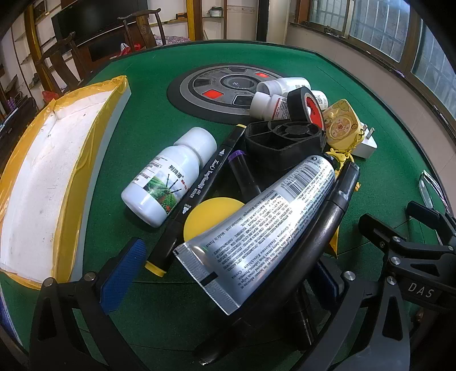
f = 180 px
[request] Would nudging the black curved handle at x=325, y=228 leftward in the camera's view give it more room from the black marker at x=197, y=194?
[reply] no
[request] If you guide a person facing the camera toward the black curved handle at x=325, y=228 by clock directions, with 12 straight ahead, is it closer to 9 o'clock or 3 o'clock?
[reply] 9 o'clock
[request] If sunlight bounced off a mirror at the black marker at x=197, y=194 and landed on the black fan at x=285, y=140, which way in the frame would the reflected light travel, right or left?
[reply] right
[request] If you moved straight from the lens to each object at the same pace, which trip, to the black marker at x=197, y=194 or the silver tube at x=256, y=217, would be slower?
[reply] the black marker
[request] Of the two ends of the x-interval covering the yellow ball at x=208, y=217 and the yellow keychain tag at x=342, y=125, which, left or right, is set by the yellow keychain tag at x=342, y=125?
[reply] right
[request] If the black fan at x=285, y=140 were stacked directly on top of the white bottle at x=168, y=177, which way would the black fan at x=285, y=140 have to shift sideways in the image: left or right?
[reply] left
